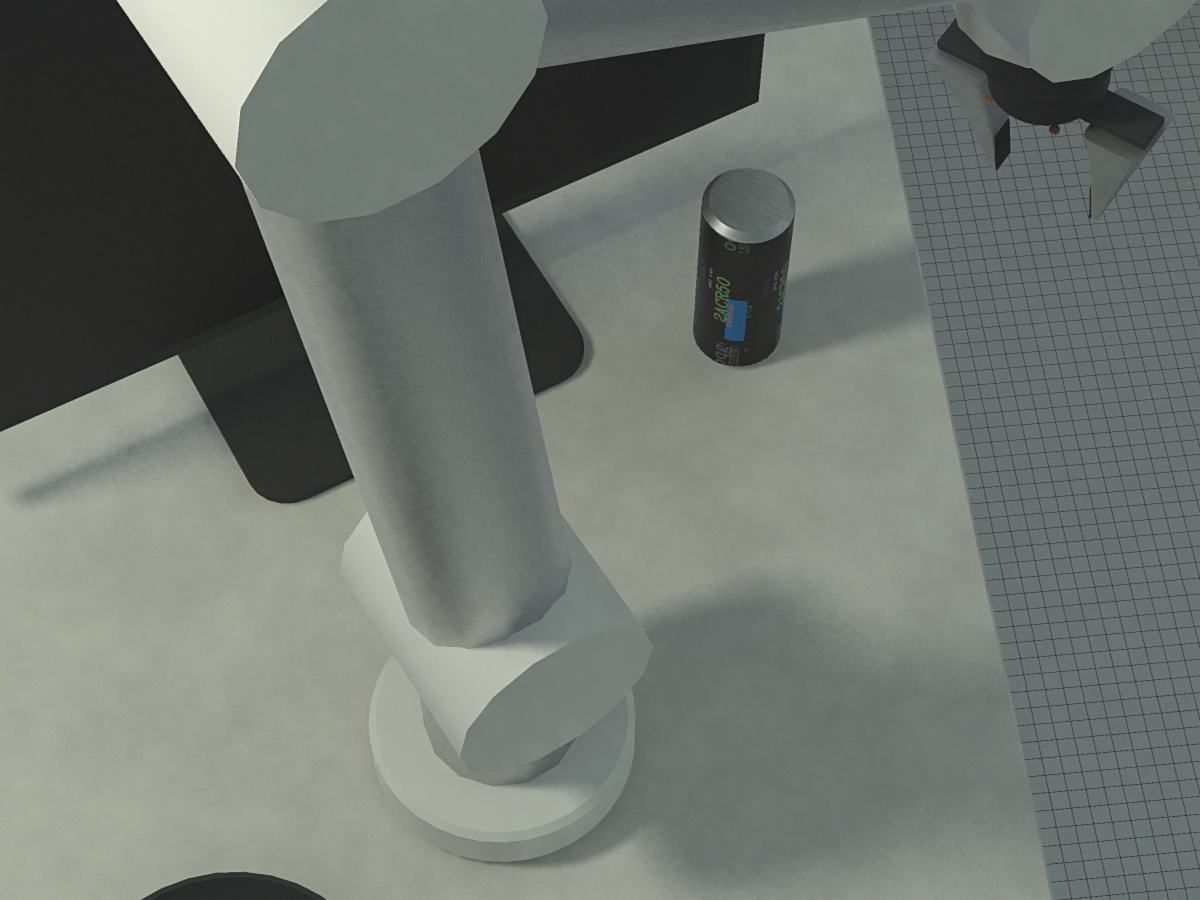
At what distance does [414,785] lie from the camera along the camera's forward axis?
1272 mm

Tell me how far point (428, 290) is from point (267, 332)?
1.988 feet

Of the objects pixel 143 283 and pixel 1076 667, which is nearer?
pixel 143 283

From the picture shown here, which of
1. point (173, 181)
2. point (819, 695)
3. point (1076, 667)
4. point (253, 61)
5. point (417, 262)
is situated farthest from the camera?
point (1076, 667)

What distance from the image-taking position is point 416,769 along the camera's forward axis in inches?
50.25

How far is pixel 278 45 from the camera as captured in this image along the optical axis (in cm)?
69.1

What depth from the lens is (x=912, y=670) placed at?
1348mm

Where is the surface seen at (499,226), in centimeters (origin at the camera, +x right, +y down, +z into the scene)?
(-6.3, -13.9, 149.7)

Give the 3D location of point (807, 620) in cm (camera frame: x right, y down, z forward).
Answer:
(11.8, 9.7, 136.4)

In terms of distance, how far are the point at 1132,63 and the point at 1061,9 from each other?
1.730 metres

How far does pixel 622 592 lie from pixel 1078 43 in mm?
509

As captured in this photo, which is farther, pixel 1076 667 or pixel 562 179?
pixel 1076 667

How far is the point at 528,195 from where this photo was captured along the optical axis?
1.423 meters

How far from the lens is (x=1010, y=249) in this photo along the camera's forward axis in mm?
2468

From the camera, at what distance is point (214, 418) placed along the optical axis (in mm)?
1424

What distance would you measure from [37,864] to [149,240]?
338 mm

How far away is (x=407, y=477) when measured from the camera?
3.211 ft

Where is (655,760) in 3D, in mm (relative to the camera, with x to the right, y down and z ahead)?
(30, 170, 1318)

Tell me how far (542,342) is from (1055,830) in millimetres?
905

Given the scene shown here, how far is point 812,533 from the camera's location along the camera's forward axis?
54.87 inches

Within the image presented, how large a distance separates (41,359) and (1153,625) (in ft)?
4.131

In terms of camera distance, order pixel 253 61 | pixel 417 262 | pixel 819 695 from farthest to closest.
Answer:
pixel 819 695 → pixel 417 262 → pixel 253 61

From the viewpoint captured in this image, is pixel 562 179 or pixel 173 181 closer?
pixel 173 181
